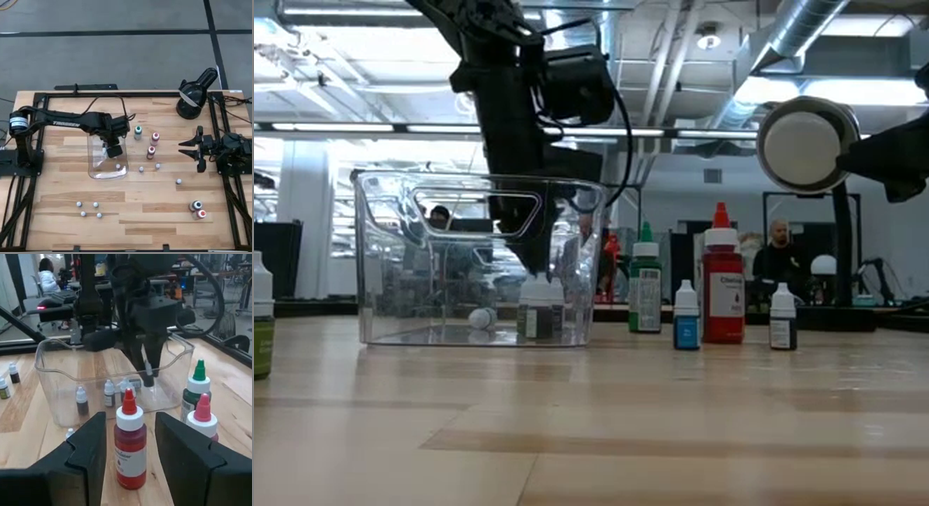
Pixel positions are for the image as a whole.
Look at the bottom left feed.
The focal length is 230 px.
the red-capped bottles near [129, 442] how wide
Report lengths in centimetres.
Looks like 3.3 cm.
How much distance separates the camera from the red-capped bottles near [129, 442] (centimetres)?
Roughly 22.5 cm.
